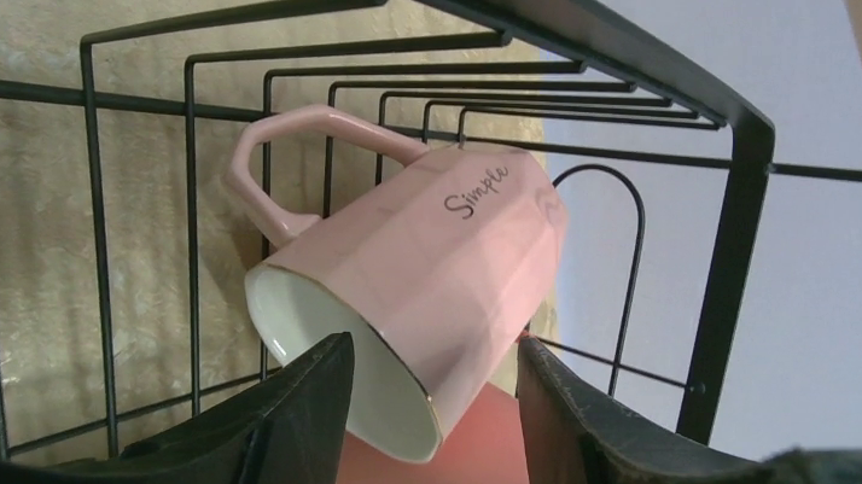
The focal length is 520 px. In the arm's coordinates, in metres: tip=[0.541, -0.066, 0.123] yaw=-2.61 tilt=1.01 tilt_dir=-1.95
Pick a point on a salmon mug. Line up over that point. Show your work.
Salmon mug: pixel (419, 270)
Going straight down, the gripper lands at: (433, 346)
Offset right in the picture ≈ 0.006 m, ignoring height (the point only appears left of the landing spot because of the viewpoint)
Offset up in the picture ≈ 0.018 m
Picture right, in the arm's axes = (cos(yaw), sin(yaw)) = (cos(-2.61), sin(-2.61)) = (-0.862, -0.507)
Picture up, in the arm's axes = (-sin(yaw), cos(yaw)) = (0.507, -0.862)
Move = offset right · picture right + offset up · picture up = 0.006 · (-0.862, -0.507) + 0.018 · (0.507, -0.862) = (0.004, -0.019) m
New position = tip + move = (0.541, -0.066) + (0.004, -0.019) = (0.545, -0.085) m
Distance to move = √(0.004² + (-0.019)²) = 0.019 m
Lined up before moving (within 0.02 m)? 0.019 < 0.02, so yes
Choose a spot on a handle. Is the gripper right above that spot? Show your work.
Handle: pixel (280, 222)
Going straight down, the gripper lands at: (433, 346)
Offset right in the picture ≈ -0.011 m
Offset up in the picture ≈ 0.029 m
Picture right, in the arm's axes = (cos(yaw), sin(yaw)) = (cos(-2.61), sin(-2.61)) = (-0.862, -0.507)
Picture up, in the arm's axes = (-sin(yaw), cos(yaw)) = (0.507, -0.862)
Move = offset right · picture right + offset up · picture up = -0.011 · (-0.862, -0.507) + 0.029 · (0.507, -0.862) = (0.024, -0.019) m
New position = tip + move = (0.541, -0.066) + (0.024, -0.019) = (0.565, -0.085) m
Distance to move = √(0.024² + (-0.019)²) = 0.031 m
Lined up (within 0.02 m)? 0.031 ≥ 0.02, so no
